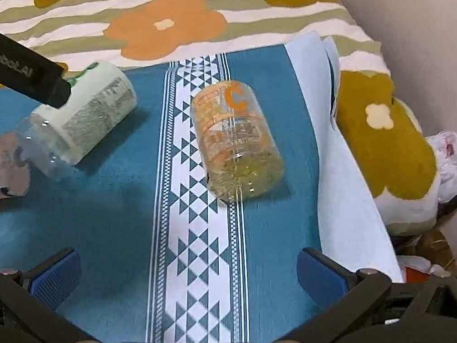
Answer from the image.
> The green-dot cup at [86, 119]: which way does the yellow cup at [238, 141] have to move to get there, right or left?
left
> Is the width of the yellow cup at [238, 141] greater than 0.03 metres? Yes or no?
yes
